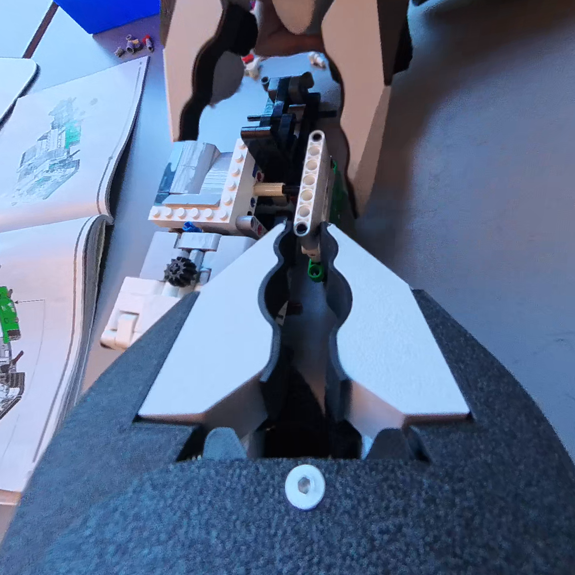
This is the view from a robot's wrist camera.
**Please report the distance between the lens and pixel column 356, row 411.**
Its depth is about 7.3 cm.

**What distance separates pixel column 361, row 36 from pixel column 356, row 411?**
My estimate is 14.9 cm.

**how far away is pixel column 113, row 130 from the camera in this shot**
29.9 cm.

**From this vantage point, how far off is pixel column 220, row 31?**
14.9 cm or so.

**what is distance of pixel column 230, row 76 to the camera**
It's about 19.7 cm away.

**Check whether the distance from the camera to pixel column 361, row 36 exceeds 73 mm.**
Yes

